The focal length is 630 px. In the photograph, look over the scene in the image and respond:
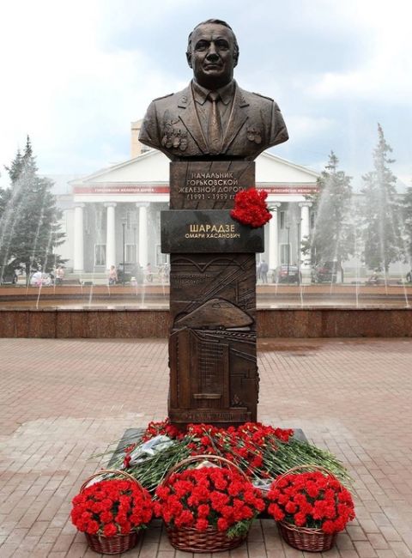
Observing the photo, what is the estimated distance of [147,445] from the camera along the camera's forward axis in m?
4.42

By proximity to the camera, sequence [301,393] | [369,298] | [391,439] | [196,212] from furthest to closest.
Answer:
[369,298], [301,393], [391,439], [196,212]

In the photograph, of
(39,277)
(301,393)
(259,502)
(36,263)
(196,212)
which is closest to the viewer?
(259,502)

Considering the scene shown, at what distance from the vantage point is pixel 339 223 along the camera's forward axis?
134 ft

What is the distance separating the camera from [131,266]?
36.9m

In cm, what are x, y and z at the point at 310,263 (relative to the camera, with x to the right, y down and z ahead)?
(679, -98, 4116)

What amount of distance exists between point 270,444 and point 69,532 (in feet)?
4.63

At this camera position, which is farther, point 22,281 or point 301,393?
point 22,281

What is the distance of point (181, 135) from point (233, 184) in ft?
1.75

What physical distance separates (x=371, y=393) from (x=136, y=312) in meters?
6.20

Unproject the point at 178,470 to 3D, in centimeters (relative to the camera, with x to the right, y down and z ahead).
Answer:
(-17, 119, 395)

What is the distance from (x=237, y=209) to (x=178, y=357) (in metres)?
1.16

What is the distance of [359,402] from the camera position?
752 centimetres

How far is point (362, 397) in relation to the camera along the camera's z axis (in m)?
7.74

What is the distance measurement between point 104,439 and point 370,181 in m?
34.8

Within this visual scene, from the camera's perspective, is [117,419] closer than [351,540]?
No

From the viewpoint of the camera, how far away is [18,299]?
68.8ft

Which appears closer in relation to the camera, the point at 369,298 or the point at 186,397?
the point at 186,397

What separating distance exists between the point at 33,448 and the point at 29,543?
2.03 m

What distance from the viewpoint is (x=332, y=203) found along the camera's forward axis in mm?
40781

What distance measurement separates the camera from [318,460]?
14.2 feet

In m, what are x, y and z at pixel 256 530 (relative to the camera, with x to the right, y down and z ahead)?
(0.30, 1.52, 3.83)

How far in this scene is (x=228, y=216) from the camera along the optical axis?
459 centimetres
